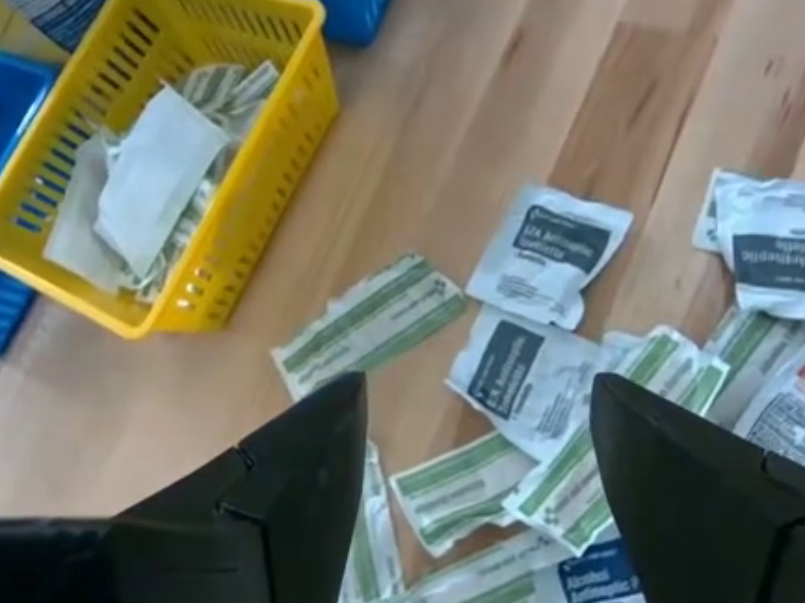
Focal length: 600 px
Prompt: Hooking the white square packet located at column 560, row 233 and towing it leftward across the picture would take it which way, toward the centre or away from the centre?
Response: toward the centre

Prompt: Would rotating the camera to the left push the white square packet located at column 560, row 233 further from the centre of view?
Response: yes

